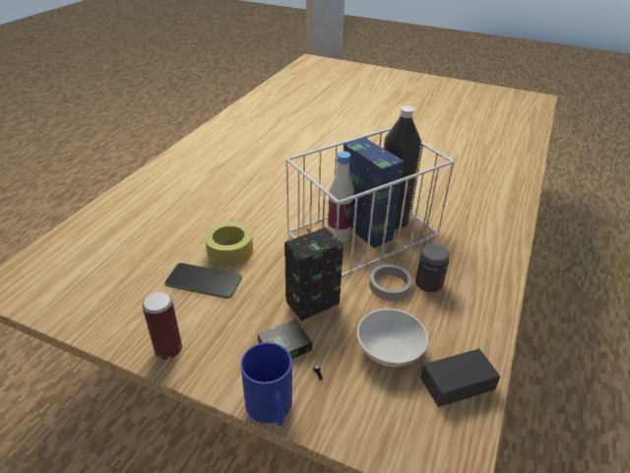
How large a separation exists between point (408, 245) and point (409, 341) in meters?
0.307

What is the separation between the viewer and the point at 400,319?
1.021 m

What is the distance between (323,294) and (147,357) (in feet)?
1.199

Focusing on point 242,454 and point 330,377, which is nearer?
point 330,377

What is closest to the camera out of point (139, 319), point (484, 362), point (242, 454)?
point (484, 362)

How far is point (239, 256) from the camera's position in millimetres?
1176

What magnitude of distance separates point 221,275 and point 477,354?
0.569 m

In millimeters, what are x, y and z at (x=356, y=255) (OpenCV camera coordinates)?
(101, 46, 1222)

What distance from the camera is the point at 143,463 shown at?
1.428 metres

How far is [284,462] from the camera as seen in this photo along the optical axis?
56.61 inches

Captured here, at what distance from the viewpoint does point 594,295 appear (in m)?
2.002

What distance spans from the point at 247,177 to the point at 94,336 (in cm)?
66.0

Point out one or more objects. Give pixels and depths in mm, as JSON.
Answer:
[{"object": "phone", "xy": [204, 280], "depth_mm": 1132}]

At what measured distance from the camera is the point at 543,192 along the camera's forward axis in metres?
2.593

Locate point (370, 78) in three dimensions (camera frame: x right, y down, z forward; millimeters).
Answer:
(237, -674, 2153)

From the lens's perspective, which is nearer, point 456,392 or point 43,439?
point 456,392

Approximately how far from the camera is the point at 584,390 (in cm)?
164.8

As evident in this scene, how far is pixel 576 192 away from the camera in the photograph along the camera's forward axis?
259.9 centimetres
